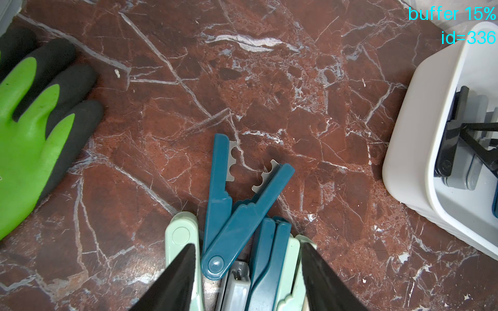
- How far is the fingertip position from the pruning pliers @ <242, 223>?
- approx. 9.1 cm
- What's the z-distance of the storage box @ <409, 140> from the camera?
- approx. 22.4 cm
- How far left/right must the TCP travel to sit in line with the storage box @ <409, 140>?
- right: 20.8 cm
